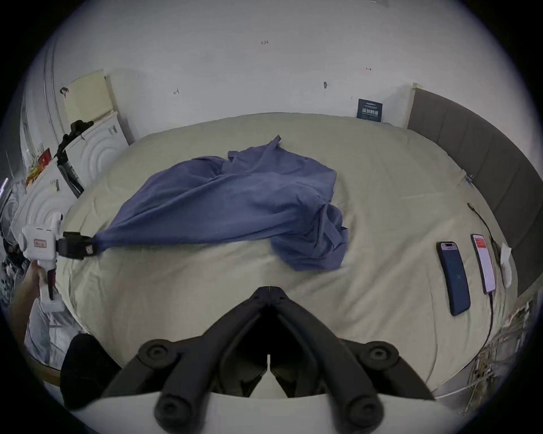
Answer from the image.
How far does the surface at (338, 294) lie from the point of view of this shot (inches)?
About 7.2 inches.

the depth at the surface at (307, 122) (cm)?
About 62.8 centimetres.

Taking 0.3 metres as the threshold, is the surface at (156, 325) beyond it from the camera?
Nope.

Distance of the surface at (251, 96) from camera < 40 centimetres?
Nope.

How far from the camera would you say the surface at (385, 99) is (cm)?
About 66.6 centimetres.

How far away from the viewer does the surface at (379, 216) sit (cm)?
About 25.5 centimetres.

